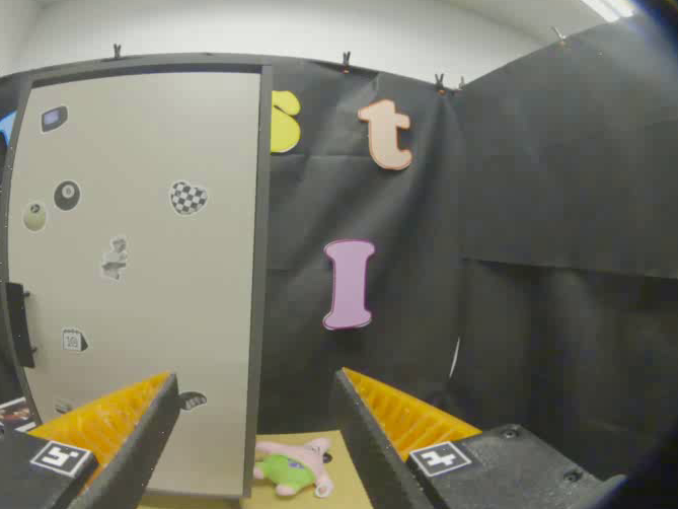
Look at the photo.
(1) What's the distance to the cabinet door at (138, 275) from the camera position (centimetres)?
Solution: 36.2 centimetres or so.
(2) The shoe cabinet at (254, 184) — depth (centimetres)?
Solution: That's 41.0 centimetres.
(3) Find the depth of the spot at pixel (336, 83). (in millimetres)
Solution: I'd say 1176 millimetres.
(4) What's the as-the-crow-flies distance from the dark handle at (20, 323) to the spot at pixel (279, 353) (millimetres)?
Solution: Looks like 982 millimetres.
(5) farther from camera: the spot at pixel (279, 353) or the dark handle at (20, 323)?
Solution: The farther one is the spot at pixel (279, 353).
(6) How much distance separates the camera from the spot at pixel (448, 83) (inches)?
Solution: Maybe 51.8 inches.
